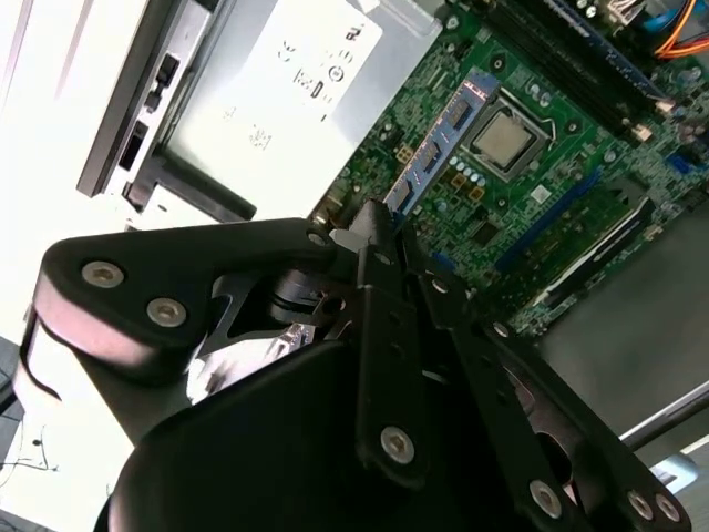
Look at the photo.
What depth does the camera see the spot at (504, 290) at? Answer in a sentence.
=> The depth is 353 mm.
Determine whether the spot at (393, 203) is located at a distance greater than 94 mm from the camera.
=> Yes
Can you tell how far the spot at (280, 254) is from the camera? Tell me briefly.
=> 104 mm or so.
